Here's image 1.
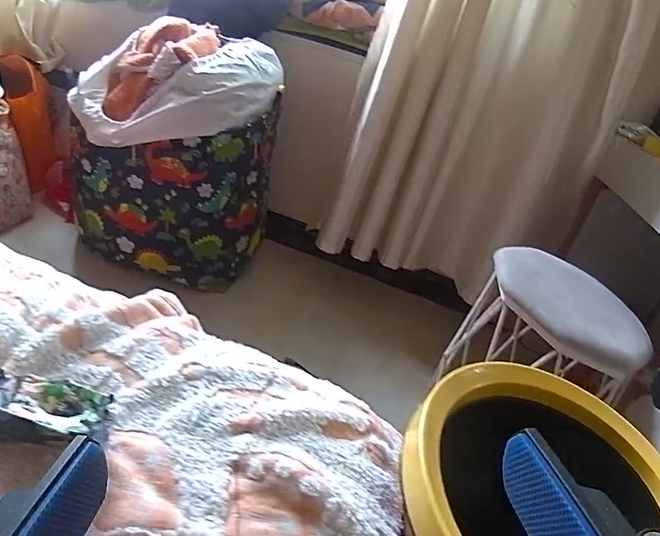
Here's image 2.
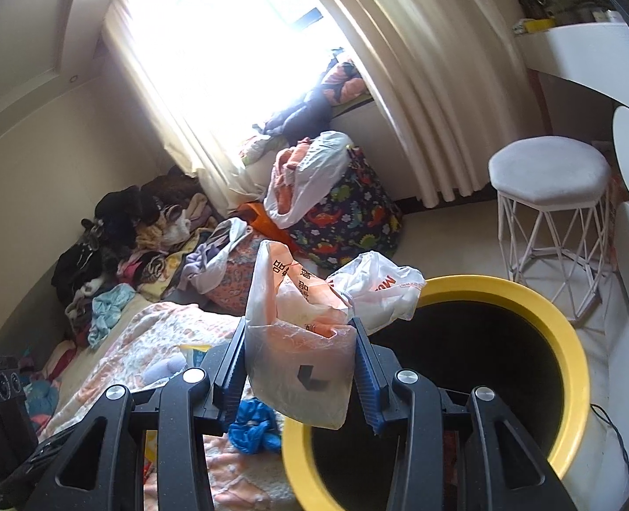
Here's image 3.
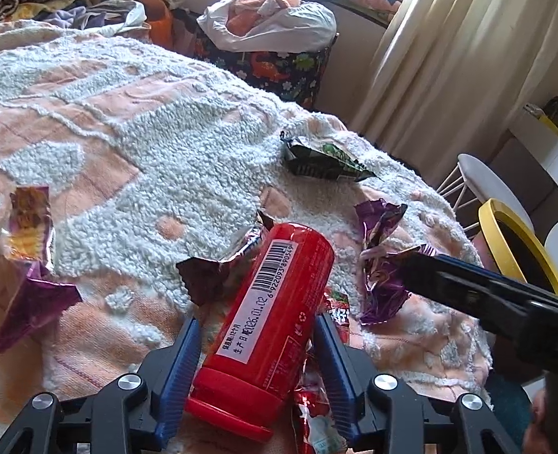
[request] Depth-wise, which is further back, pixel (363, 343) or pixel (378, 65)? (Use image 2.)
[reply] pixel (378, 65)
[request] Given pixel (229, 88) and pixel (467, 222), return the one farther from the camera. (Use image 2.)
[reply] pixel (229, 88)
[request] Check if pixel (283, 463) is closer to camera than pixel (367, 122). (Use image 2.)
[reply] yep
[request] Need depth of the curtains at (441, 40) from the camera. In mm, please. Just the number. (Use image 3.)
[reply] 904
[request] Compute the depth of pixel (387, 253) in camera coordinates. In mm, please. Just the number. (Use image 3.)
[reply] 164
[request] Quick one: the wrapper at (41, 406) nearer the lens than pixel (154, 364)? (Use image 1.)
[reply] yep
